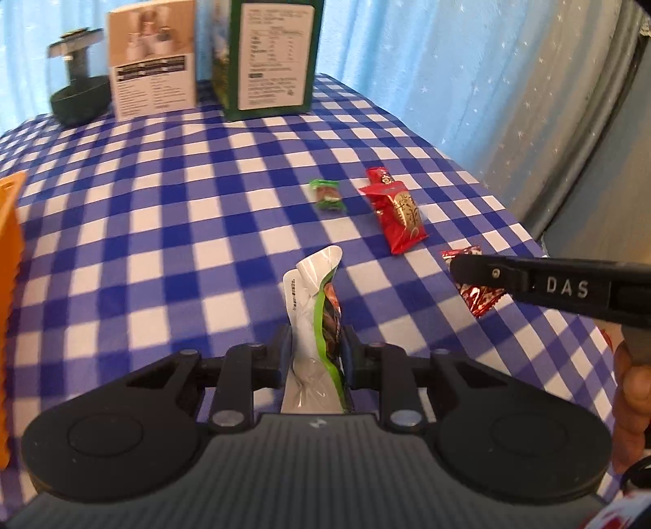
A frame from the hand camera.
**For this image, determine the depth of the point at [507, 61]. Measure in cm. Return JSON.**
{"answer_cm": 63.1}

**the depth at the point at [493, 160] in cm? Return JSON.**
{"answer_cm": 96.6}

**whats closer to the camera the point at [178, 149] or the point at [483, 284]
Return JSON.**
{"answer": "point at [483, 284]"}

